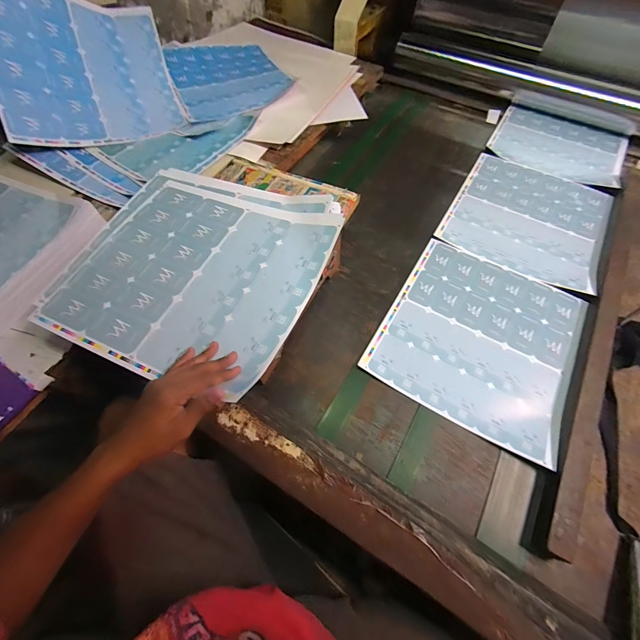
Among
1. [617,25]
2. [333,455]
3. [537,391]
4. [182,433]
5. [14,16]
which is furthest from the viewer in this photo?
[617,25]

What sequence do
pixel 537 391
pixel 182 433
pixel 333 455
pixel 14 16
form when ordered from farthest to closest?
pixel 14 16 > pixel 537 391 > pixel 333 455 > pixel 182 433

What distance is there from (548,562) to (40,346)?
2.899ft

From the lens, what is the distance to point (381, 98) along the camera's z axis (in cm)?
104.6

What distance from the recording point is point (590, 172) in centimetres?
88.4

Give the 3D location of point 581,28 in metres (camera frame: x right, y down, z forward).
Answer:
(0.719, -0.800, 0.855)

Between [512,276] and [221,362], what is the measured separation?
2.177 feet

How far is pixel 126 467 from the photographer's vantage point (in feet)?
1.124

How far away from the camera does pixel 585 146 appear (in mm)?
937

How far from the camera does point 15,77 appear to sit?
67.7 cm

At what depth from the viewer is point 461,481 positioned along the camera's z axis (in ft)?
1.704

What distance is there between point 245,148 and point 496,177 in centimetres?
70.1

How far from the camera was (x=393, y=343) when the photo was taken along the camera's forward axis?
638 mm

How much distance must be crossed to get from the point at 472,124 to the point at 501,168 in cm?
23.8

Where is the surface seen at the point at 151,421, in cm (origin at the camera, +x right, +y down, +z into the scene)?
(-18.8, 11.4, 34.8)

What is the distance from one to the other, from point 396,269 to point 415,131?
57.3 centimetres

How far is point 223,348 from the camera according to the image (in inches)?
17.50

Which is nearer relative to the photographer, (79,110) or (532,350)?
(532,350)

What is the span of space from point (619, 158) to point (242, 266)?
116.6 cm

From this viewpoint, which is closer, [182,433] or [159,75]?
[182,433]

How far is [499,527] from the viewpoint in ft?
1.596

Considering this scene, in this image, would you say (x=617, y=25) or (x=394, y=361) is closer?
(x=394, y=361)

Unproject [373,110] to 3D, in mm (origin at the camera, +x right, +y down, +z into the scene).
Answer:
(174, -682, 1015)
